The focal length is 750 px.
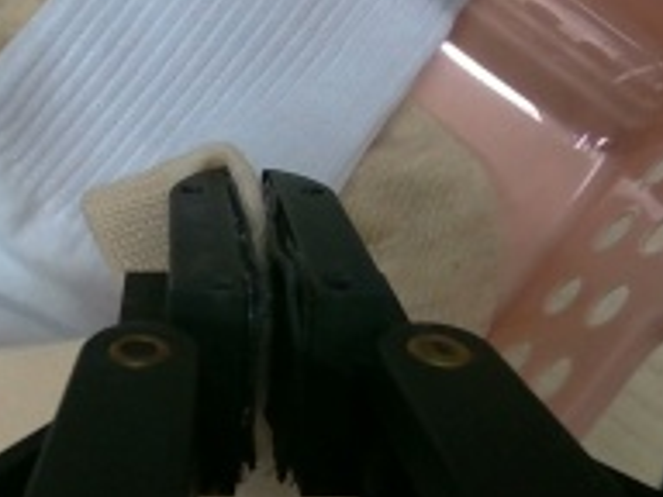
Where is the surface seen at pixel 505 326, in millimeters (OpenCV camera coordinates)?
(34, 15, 163)

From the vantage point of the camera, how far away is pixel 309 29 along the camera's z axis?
0.15 metres

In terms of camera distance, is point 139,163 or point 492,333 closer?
point 139,163

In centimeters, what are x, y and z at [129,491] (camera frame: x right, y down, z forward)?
(-1.5, 1.8, 5.5)

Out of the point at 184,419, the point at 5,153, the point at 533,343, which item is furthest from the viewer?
the point at 533,343

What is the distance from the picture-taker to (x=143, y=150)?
5.65 inches

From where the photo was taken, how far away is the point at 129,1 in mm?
140

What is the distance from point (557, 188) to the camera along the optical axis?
0.558ft

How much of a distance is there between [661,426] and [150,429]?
0.240 ft

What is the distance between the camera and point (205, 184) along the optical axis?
0.374 feet

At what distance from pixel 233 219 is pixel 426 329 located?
0.102ft

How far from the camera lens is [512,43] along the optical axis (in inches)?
6.60

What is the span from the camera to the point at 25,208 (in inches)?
5.17

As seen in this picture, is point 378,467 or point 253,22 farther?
point 253,22

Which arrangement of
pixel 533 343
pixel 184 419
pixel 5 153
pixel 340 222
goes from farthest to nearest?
pixel 533 343, pixel 5 153, pixel 340 222, pixel 184 419

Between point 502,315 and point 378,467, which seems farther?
point 502,315

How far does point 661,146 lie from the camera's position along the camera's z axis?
158 mm

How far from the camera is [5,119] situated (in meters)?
0.12

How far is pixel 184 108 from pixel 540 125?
76mm

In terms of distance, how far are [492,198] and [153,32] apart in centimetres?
7.6

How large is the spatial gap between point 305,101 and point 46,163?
0.177 feet

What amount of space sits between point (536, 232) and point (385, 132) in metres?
0.04

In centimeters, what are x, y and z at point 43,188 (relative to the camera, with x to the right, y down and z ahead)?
(-5.4, -1.1, 13.3)
